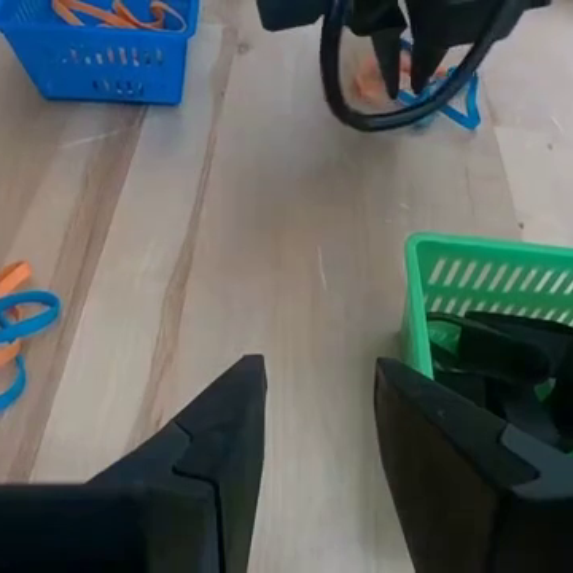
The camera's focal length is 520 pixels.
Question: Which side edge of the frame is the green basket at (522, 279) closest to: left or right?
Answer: right

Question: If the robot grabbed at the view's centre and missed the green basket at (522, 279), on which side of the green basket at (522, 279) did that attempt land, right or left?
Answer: left

